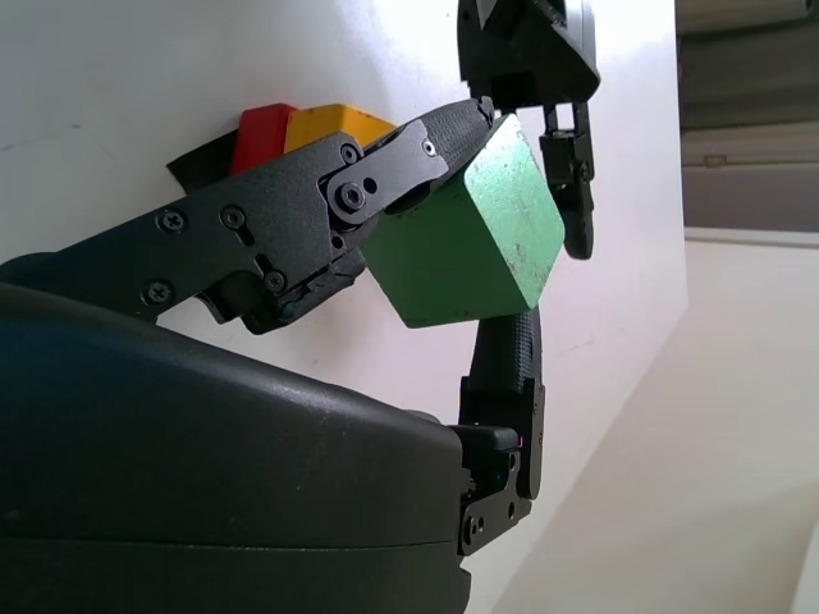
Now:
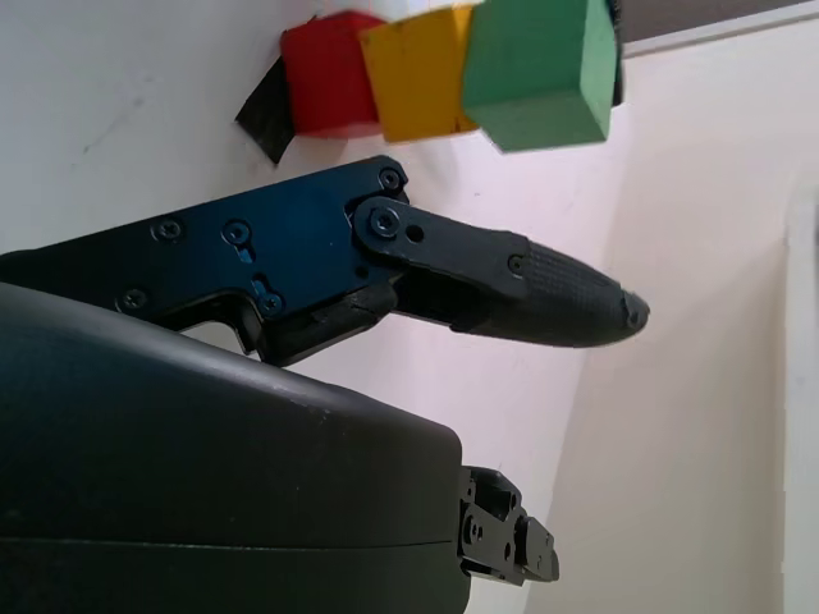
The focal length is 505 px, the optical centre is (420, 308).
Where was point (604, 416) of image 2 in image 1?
[535, 581]
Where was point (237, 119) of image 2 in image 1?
[168, 166]
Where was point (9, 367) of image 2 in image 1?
on the gripper
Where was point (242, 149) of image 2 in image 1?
[166, 189]
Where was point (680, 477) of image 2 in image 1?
out of view
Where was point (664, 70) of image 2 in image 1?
[725, 252]
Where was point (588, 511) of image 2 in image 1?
out of view
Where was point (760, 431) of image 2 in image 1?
out of view
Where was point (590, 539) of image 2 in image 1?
out of view
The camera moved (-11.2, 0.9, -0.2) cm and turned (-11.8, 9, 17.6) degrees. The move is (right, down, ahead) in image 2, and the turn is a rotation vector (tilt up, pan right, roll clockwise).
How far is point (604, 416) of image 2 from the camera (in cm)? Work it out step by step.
Match in image 1: (535, 581)
Lens distortion: small
Without the rotation = (535, 581) rotated by (11.8, -9, -17.6) degrees = (503, 424)
Parallax in x = 503 - 604 = -101 px
Pixels from centre = 503 - 420 = 83 px
Depth = (focal length * move right - pixels from centre * move ahead) / parallax = (505 * (-11.2) - 83 * (-0.2)) / (-101) = (-5656 - (-16.6)) / (-101) = -5639.4 / (-101) = 55.8 cm
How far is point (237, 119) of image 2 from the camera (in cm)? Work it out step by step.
Match in image 1: (168, 166)
Lens distortion: small
Without the rotation = (168, 166) rotated by (11.8, -9, -17.6) degrees = (-19, 139)
Parallax in x = -19 - 237 = -256 px
Pixels from centre = -19 - 420 = -439 px
Depth = (focal length * move right - pixels from centre * move ahead) / parallax = (505 * (-11.2) - (-439) * (-0.2)) / (-256) = (-5656 - 87.8) / (-256) = -5743.8 / (-256) = 22.4 cm
